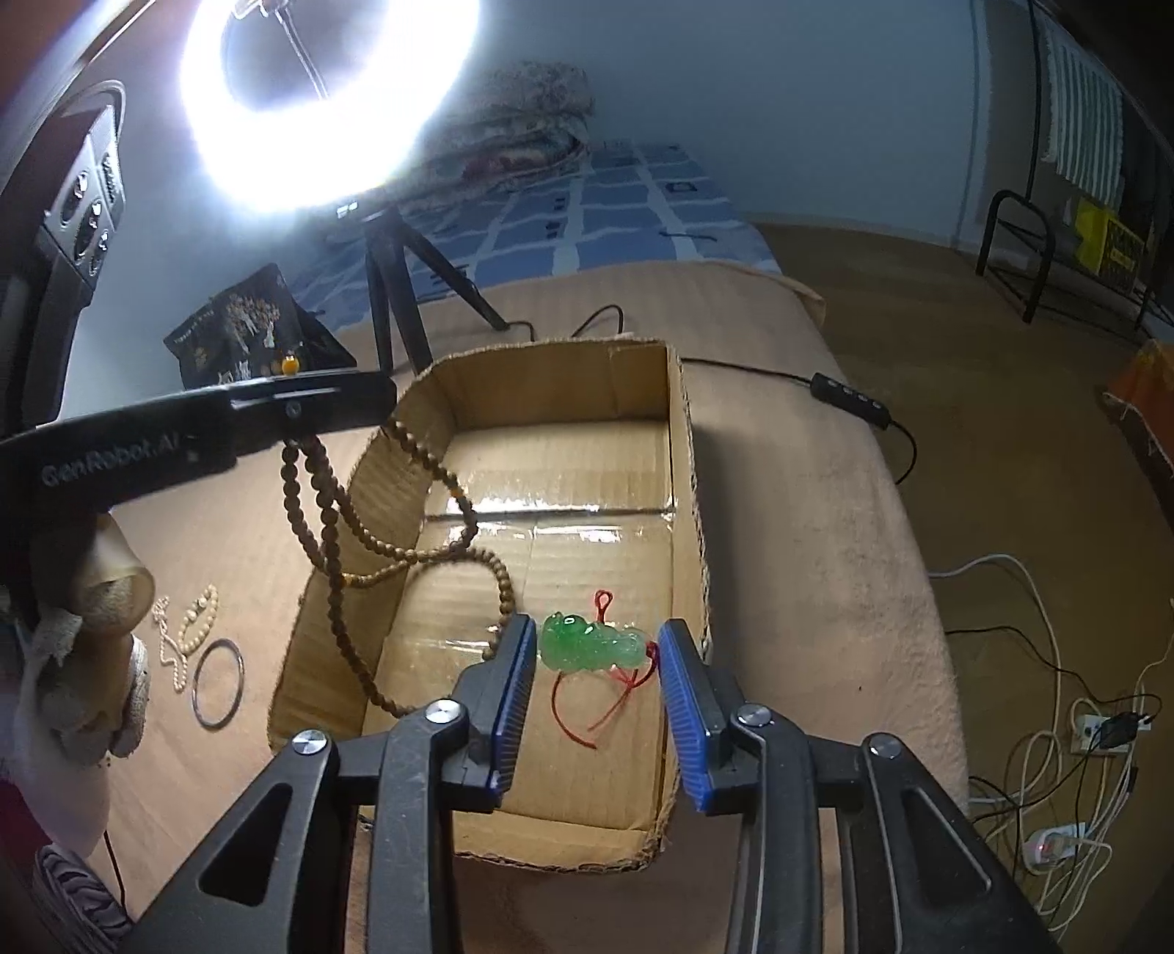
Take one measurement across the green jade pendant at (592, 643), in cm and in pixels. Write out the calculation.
Physical size ~ 1.3 cm
Edge pixels: (590, 669), (595, 621)
Size in the image = sqrt((595 - 590)**2 + (669 - 621)**2) = 48 px
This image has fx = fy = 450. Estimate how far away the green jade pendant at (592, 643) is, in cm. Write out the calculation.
Depth = focal length * physical size / size in the image = 450 * 1.3 / 48 = 12.2 cm
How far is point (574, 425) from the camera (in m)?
0.301
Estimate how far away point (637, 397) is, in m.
0.283
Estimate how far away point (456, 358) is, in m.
0.275
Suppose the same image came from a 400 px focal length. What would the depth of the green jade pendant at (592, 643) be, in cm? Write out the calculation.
Depth = focal length * physical size / size in the image = 400 * 1.3 / 48 = 10.8 cm
